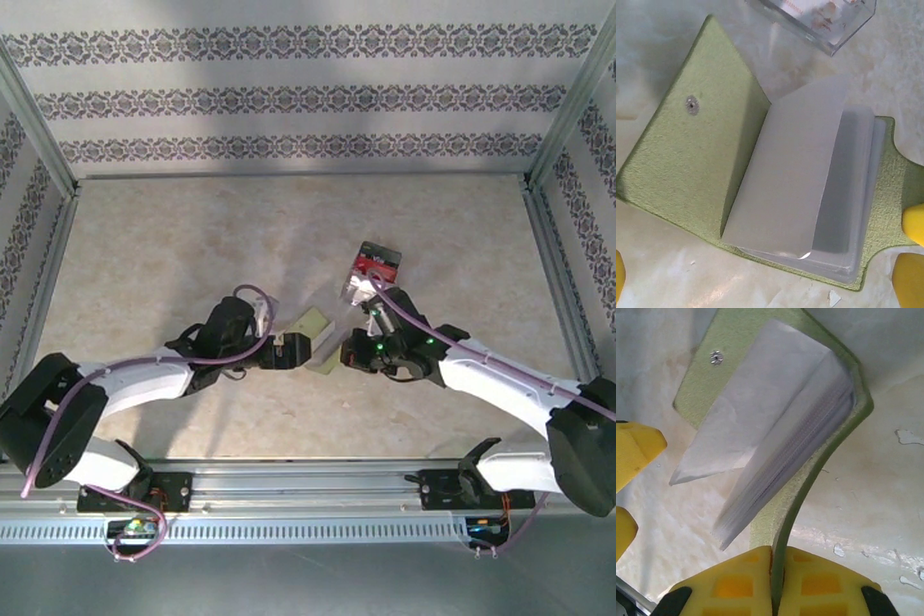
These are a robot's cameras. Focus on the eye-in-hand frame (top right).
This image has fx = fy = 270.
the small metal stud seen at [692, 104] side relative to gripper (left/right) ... left
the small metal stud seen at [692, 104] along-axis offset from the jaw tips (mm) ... 58
